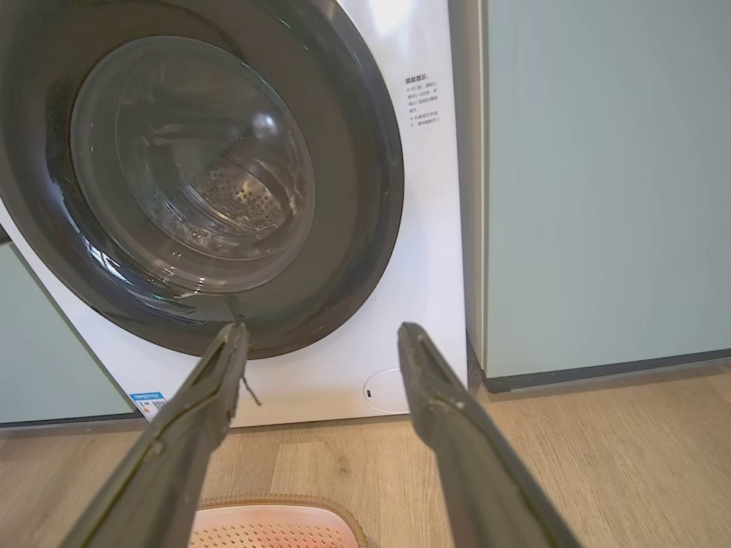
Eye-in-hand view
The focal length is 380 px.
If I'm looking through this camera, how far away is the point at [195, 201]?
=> 470 mm.
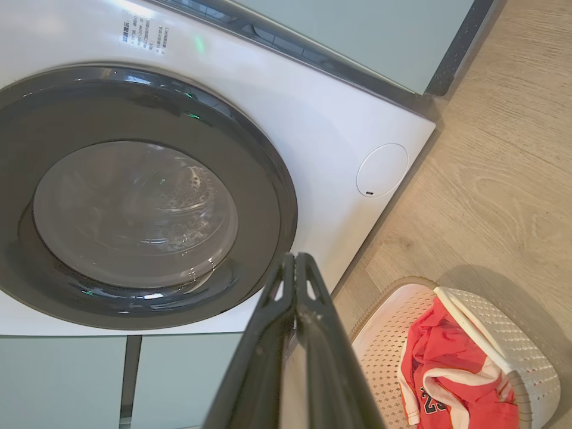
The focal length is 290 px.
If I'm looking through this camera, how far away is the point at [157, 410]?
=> 847 mm.
